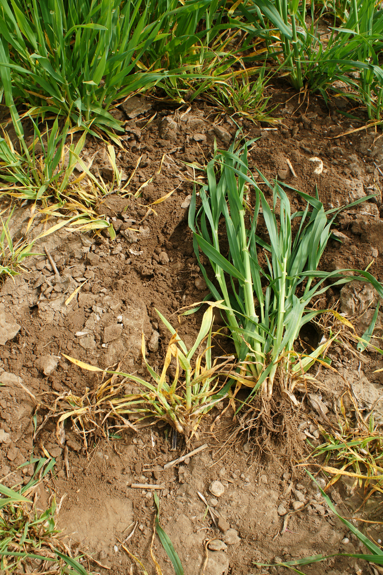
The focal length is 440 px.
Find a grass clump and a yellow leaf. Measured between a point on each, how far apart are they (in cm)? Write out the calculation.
Grass clump: pixel (150, 393), depth ≈ 48.4 cm
Yellow leaf: pixel (82, 364), depth ≈ 49.3 cm
Gap across the image ≈ 8.3 cm
Depth gap = 49.3 - 48.4 = 0.9 cm
Straight-line distance = √(gap across the image² + depth gap²) = √(8.3² + 0.9²) = 8.3 cm
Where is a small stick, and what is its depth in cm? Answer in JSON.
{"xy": [185, 456], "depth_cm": 47.6}
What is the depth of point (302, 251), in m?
0.542
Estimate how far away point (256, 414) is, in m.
0.483
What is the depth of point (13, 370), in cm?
51.4
